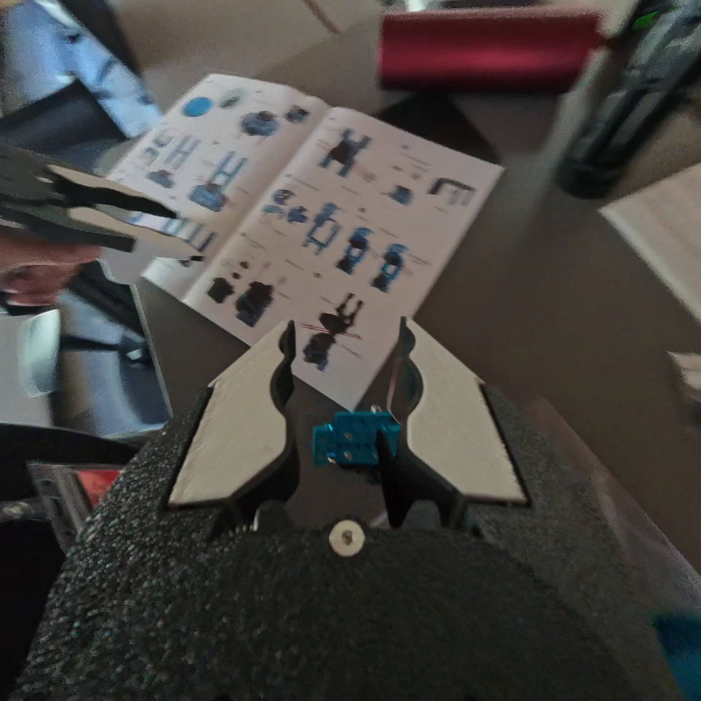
- how far the point at 6,110 from the point at 693,656
I need it in cm. Roughly is fine.
- 396 cm.
- how far the point at 87,425 from the point at 483,75
I need it in cm. Roughly is fine.
- 151 cm.
- how far the point at 574,466 from the point at 529,334
I need it in cm. Roughly is fine.
- 10 cm.
- Checking: how far is the point at 37,88 from my camera right now, in cm? Roughly is fine.
- 224 cm.
- From the camera's point of view, is the point at 693,656 more than 9 cm away? Write 1 for yes and 0 for no.
- 1
- Camera distance of the point at 6,110, in cm? Roughly is fine.
- 221 cm.
- By how much does the camera's distance to the point at 87,425 exceed its distance to the point at 483,75, in cm? Roughly is fine.
- 82 cm.
